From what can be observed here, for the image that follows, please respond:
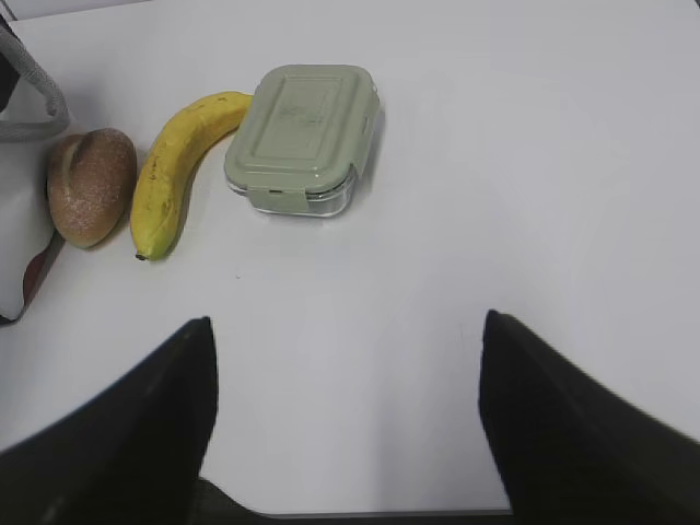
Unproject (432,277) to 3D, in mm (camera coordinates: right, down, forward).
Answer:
(59, 25, 395)

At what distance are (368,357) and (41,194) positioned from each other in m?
0.298

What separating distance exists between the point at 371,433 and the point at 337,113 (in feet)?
0.786

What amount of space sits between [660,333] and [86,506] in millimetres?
364

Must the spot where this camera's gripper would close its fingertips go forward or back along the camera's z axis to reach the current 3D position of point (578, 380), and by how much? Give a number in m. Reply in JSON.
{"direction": "back", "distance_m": 0.031}

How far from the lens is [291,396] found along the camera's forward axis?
1.175ft

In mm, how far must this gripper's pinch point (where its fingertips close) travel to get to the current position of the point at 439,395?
241

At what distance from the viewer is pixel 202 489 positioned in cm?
33.3

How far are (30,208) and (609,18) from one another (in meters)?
0.557

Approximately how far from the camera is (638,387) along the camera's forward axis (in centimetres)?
32.9

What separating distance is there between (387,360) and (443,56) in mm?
327

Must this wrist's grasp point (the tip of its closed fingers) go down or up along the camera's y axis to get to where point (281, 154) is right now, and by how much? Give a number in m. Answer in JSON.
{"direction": "up", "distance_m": 0.092}

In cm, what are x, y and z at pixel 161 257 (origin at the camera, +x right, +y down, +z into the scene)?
(-15.8, 1.2, 44.5)

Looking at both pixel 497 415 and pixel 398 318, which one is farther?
pixel 398 318

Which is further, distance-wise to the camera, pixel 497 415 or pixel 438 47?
pixel 438 47

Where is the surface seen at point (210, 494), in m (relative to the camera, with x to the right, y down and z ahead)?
(-0.087, 0.154, 0.331)

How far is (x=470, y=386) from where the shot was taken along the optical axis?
344 millimetres

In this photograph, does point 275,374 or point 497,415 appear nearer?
point 497,415

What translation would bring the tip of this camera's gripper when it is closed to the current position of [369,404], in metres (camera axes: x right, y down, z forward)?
(0.012, 0.079, 0.226)

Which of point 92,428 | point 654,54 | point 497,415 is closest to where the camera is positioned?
point 92,428

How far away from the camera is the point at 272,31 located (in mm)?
612

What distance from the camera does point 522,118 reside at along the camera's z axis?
1.556 feet

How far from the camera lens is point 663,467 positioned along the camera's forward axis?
0.065 m

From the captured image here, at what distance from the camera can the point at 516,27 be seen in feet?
1.805

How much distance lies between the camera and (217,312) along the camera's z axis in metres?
0.406

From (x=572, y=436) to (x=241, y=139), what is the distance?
0.384m

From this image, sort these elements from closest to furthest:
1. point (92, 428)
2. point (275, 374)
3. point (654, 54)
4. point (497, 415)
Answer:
point (92, 428) < point (497, 415) < point (275, 374) < point (654, 54)
